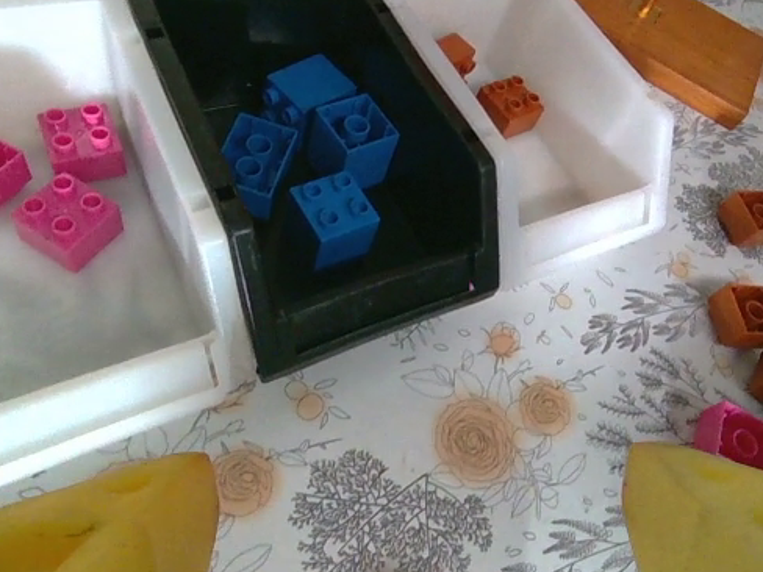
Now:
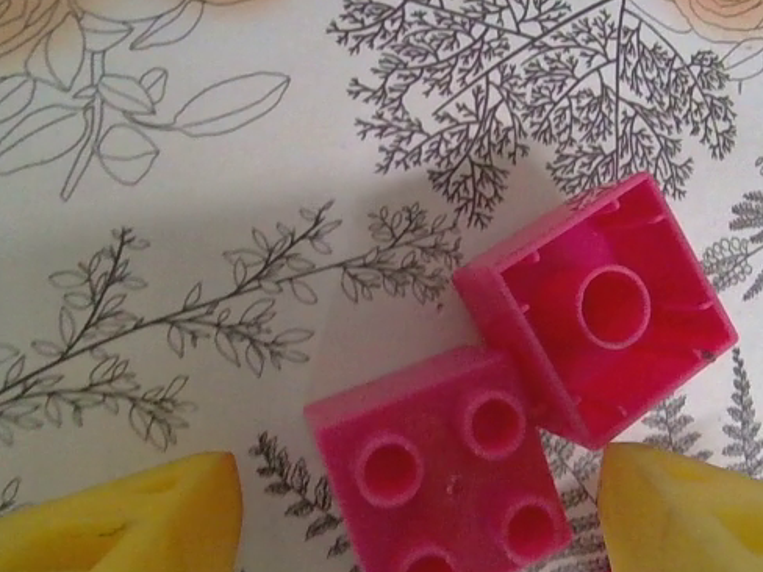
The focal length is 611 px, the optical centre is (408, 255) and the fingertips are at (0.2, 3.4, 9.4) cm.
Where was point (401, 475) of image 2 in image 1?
out of view
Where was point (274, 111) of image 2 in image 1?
[265, 563]
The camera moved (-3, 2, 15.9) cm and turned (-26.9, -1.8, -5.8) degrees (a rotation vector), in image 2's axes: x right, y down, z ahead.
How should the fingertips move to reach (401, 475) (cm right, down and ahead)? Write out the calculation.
Match in image 1: out of view, so can't triangulate
Depth by eye ≈ 8.3 cm
Right of the camera = (x - centre x) * depth / focal length = (401 - 408) * 8.3 / 611 = -0.1 cm
Down from the camera = (y - centre y) * depth / focal length = (475 - 255) * 8.3 / 611 = 3.0 cm
Offset = (right, down, depth) - fingertips = (-0.1, 3.0, 8.3) - (0.2, 3.4, 9.4) = (-0.3, -0.4, -1.1) cm
Would the fingertips close on that exact spot? yes
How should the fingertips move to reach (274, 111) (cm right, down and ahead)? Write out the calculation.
Match in image 1: (265, 563)
Lens distortion: small
With the camera's turn undone = (265, 563) rotated by (26.9, 1.8, 5.8) degrees = (286, 240)
Parallax in y = 240 - 111 = 129 px
Pixels from centre = 240 - 255 = -15 px
Depth = (focal length * move down - pixels from centre * move ahead) / parallax = (611 * 2 - (-15) * 15.9) / 129 = (1222 - (-238.5)) / 129 = 1460.5 / 129 = 11.3 cm
Right of the camera = (x - centre x) * depth / focal length = (274 - 408) * 11.3 / 611 = -2.5 cm
Down from the camera = (y - centre y) * depth / focal length = (111 - 255) * 11.3 / 611 = -2.7 cm
Offset = (right, down, depth) - fingertips = (-2.5, -2.7, 11.3) - (0.2, 3.4, 9.4) = (-2.7, -6.1, 1.9) cm
Would the fingertips close on that exact spot? no
